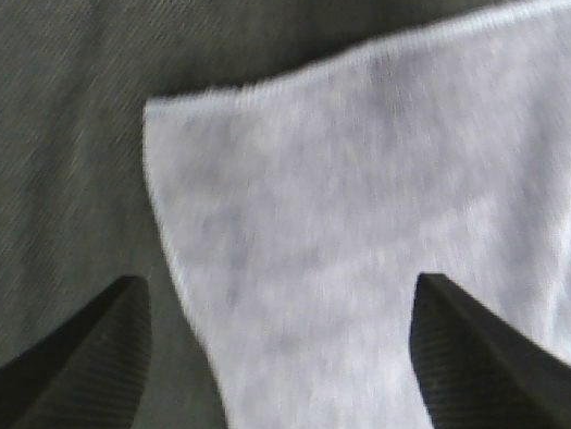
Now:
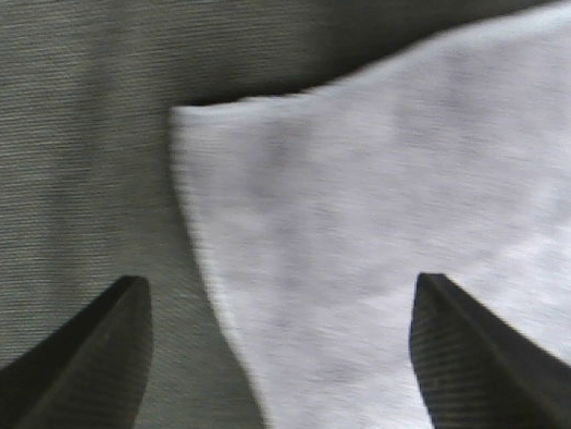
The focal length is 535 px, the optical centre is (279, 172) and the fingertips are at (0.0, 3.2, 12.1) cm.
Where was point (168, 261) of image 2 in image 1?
[134, 244]
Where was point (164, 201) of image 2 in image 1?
[134, 188]
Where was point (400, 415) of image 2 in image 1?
[336, 381]
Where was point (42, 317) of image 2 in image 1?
[16, 299]
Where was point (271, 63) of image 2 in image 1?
[228, 62]
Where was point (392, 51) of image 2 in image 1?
[326, 54]
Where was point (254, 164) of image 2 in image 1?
[211, 152]
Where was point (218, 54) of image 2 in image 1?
[183, 53]
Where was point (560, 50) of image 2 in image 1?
[460, 57]
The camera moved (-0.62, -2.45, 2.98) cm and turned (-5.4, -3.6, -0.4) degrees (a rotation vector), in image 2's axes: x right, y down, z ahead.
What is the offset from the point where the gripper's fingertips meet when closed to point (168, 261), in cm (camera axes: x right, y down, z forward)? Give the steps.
Same point in image 1: (134, 244)
Lens distortion: small
With the camera's turn undone = (134, 244) rotated by (5.4, 3.6, 0.4) degrees = (170, 192)
Shift in y = 192 - 261 = -69 px
Pixels from centre = 192 - 172 = 20 px
Depth = (focal length * move down - pixels from centre * move ahead) / shift = (535 * (-2.45) - 20 * 2.98) / (-69) = (-1310.75 - 59.6) / (-69) = -1370.35 / (-69) = 19.9 cm
Right of the camera = (x - centre x) * depth / focal length = (168 - 279) * 19.9 / 535 = -4.1 cm
Down from the camera = (y - centre y) * depth / focal length = (261 - 172) * 19.9 / 535 = 3.3 cm
From the fingertips = (right, down, depth) - fingertips = (-4.1, 3.3, 19.9) - (0.0, 3.2, 12.1) = (-4.1, 0.1, 7.8) cm
Would the fingertips close on that exact spot? no
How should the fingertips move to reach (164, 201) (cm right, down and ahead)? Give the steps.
Same point in image 1: (134, 188)
Lens distortion: small
With the camera's turn undone = (134, 188) rotated by (5.4, 3.6, 0.4) degrees = (169, 137)
Shift in y = 137 - 201 = -64 px
Pixels from centre = 137 - 172 = -35 px
Depth = (focal length * move down - pixels from centre * move ahead) / shift = (535 * (-2.45) - (-35) * 2.98) / (-64) = (-1310.75 - (-104.3)) / (-64) = -1206.45 / (-64) = 18.9 cm
Right of the camera = (x - centre x) * depth / focal length = (164 - 279) * 18.9 / 535 = -4.1 cm
Down from the camera = (y - centre y) * depth / focal length = (201 - 172) * 18.9 / 535 = 1.0 cm
From the fingertips = (right, down, depth) - fingertips = (-4.1, 1.0, 18.9) - (0.0, 3.2, 12.1) = (-4.1, -2.2, 6.8) cm
Would the fingertips close on that exact spot? no
